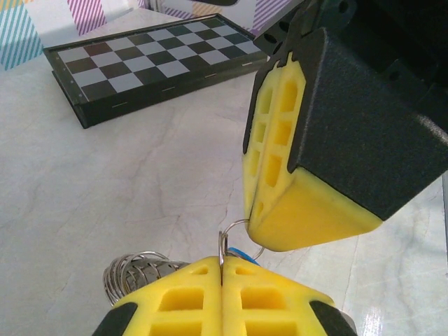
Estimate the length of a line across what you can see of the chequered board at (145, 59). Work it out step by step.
Actual size ≈ 31.9 cm
Edges: (73, 76), (246, 36)
Apparent size = √((246 − 73)² + (76 − 36)²) = 178 px
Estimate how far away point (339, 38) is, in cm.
7.7
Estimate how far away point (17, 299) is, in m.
0.24
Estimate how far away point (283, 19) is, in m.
0.11
